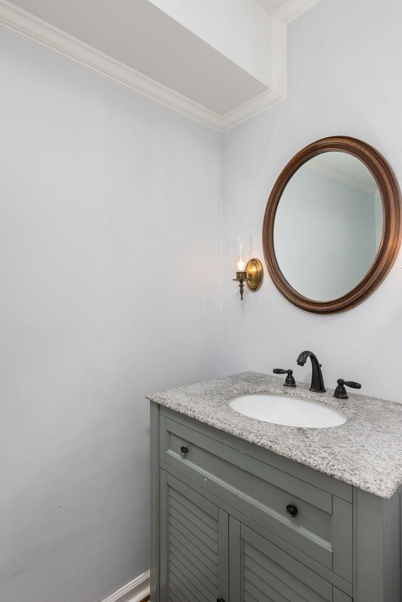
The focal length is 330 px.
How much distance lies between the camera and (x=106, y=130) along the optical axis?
1.48 metres

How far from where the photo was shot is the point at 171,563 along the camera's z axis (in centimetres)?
128

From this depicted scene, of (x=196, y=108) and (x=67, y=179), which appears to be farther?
(x=196, y=108)

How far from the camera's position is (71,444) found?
4.43ft

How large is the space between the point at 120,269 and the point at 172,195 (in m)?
0.51

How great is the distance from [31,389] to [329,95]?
68.5 inches

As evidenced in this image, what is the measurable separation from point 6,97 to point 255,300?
54.6 inches

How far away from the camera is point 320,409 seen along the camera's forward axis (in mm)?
1258

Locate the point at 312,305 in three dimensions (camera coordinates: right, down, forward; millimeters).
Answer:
(498, 18, 1457)

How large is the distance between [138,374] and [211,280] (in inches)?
27.4

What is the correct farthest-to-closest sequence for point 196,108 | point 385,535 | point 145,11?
point 196,108, point 145,11, point 385,535

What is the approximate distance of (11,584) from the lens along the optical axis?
118cm

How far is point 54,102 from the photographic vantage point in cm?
133

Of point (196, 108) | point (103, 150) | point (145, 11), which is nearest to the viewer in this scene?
point (145, 11)

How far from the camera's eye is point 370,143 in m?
1.29

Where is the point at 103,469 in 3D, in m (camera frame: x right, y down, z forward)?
(-0.43, 0.74, 1.43)

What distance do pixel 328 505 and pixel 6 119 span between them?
1.61 meters

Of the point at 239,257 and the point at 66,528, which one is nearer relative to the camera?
the point at 66,528

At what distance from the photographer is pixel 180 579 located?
1237mm

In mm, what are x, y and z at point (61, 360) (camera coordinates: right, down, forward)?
(-569, 243, 1335)

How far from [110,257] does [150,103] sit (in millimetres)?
832

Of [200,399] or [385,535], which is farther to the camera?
[200,399]

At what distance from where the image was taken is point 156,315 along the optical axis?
1.65m
